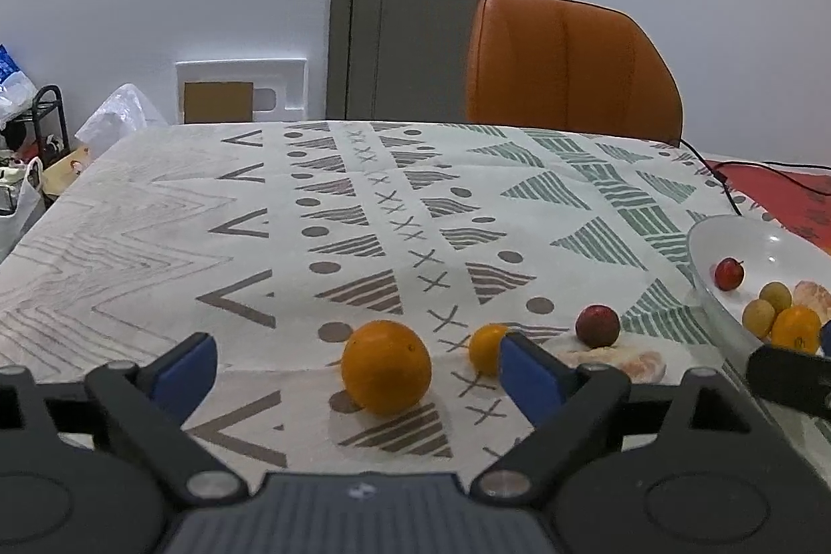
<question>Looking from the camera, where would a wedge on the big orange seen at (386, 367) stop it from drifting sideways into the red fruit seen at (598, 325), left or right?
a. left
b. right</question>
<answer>b.</answer>
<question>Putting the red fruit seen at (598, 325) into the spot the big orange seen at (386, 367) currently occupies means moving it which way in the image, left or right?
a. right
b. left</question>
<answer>b.</answer>
